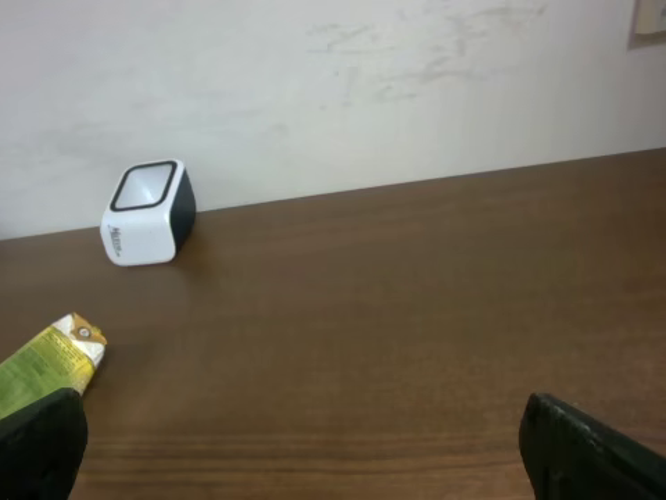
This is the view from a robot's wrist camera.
Is the camera more than 950mm away from the spot at x=595, y=70?
no
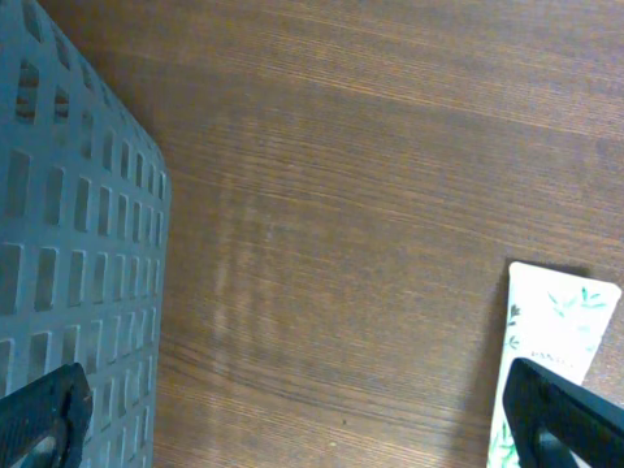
Is the camera more than 500mm away from the spot at x=404, y=343?
no
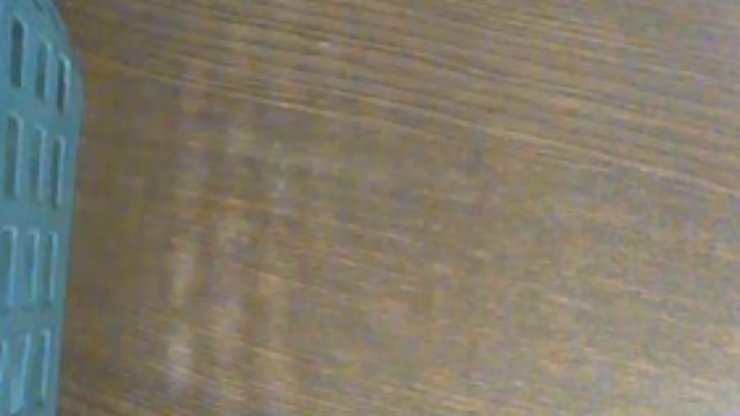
Is the camera more than 800mm away from the spot at x=269, y=248?
no
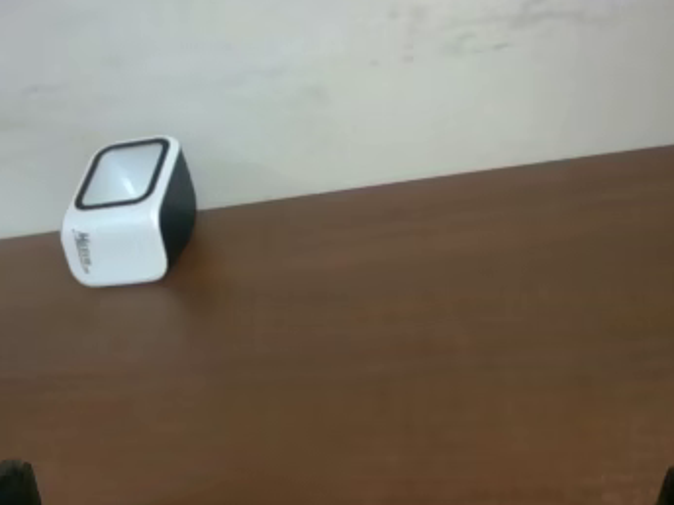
Is the camera more than 440mm away from the spot at x=522, y=437?
no
